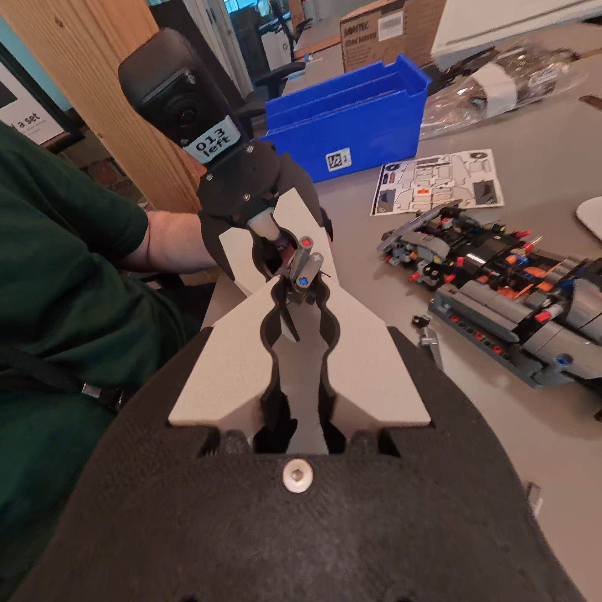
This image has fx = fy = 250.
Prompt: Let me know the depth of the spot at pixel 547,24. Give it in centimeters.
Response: The camera is 18.5 cm from the spot at pixel 547,24.

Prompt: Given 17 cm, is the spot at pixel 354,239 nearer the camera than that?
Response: no

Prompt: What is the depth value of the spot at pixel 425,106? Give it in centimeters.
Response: Its depth is about 45.0 cm.

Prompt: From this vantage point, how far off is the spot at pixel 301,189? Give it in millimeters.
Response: It's 188 mm away.

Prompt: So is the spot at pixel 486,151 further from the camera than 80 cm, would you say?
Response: no

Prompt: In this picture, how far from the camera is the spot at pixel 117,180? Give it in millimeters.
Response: It's 2428 mm away.

